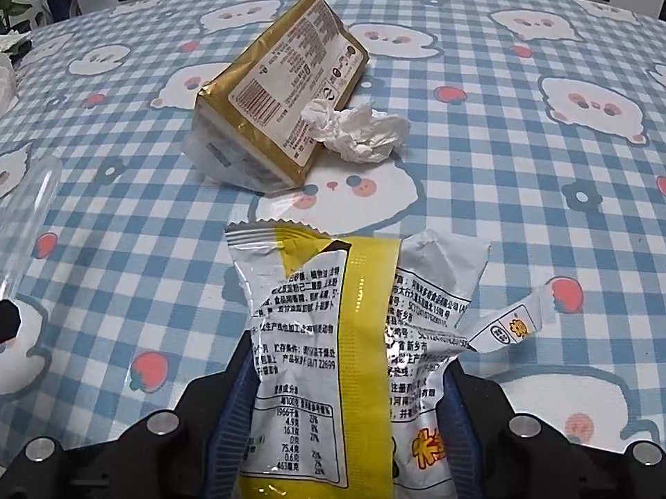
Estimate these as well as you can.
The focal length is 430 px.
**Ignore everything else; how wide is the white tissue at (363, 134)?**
The real-world width of the white tissue at (363, 134) is close to 35 mm.

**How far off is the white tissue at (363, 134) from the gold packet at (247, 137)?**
The gold packet at (247, 137) and the white tissue at (363, 134) sit about 72 mm from each other.

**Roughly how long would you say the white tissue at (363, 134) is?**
Taking its longest dimension, the white tissue at (363, 134) measures about 61 mm.

